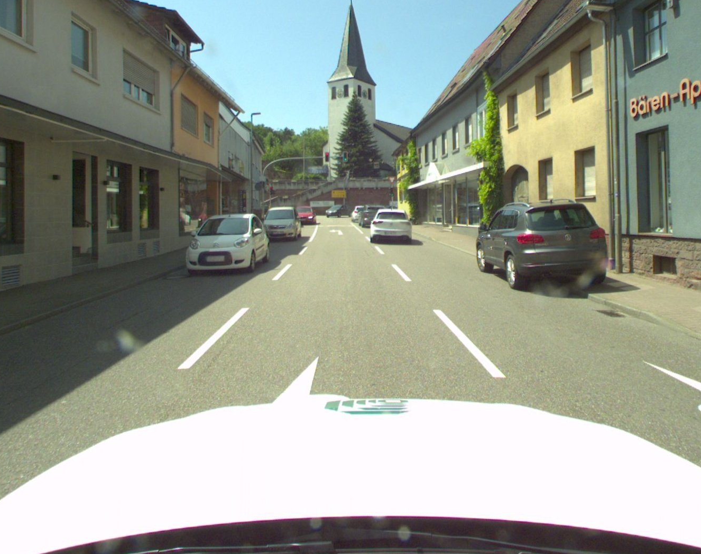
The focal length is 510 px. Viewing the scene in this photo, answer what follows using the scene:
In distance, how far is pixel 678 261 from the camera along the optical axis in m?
9.58

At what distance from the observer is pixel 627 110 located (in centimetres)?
1065

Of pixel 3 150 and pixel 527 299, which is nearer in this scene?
pixel 527 299

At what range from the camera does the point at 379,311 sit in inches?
298

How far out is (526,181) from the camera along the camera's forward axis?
17.6 meters

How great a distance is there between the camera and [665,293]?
349 inches

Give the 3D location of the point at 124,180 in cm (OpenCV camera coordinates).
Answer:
(-648, -275, 1454)

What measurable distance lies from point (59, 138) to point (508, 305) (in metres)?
9.83

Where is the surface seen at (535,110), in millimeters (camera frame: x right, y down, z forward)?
(5828, -5210, 15547)

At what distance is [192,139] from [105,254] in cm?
840

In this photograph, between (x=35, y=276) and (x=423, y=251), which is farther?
(x=423, y=251)

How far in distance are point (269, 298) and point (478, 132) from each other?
16970mm

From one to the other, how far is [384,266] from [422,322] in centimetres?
645

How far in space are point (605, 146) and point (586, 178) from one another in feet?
5.11

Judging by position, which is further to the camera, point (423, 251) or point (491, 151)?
point (491, 151)

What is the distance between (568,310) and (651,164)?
4.80 m

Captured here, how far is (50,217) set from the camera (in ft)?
36.0

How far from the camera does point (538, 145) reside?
1552 cm

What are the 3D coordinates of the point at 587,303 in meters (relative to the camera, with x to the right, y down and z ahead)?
(4.02, 0.42, 8.80)

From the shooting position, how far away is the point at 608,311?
8.05 m

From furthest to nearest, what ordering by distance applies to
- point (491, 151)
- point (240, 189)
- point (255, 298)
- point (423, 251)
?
point (240, 189) → point (491, 151) → point (423, 251) → point (255, 298)

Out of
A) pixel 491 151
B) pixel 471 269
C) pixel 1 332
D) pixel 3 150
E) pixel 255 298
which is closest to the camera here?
pixel 1 332

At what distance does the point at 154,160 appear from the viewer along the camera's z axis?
15.2m
